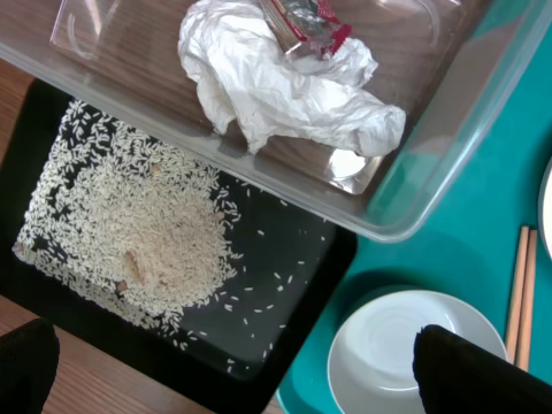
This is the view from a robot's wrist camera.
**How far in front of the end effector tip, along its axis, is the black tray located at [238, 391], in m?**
0.150 m.

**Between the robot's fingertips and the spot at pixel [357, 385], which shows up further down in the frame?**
The spot at pixel [357, 385].

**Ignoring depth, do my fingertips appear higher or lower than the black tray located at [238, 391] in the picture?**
Higher.

